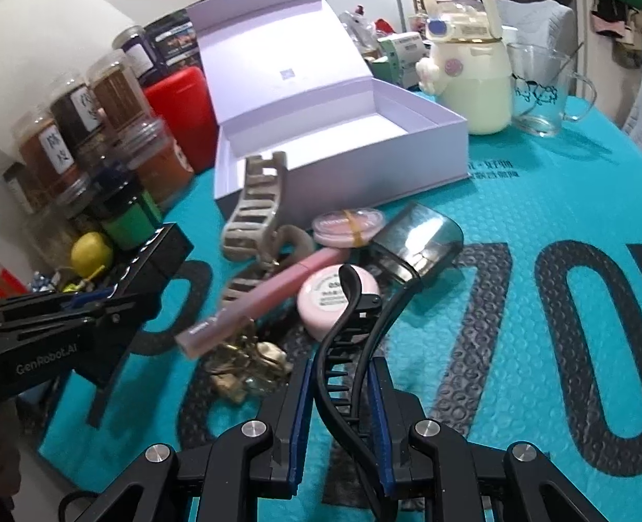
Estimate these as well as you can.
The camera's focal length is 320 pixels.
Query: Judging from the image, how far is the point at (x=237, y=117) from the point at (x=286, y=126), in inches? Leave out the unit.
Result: 2.7
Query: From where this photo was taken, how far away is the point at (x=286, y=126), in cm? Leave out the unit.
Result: 41.5
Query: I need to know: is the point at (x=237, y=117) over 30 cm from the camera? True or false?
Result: true
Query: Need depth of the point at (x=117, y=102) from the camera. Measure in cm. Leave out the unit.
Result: 30.5
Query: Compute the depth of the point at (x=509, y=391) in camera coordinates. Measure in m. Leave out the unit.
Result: 0.134
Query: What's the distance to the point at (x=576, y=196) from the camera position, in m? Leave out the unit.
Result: 0.219
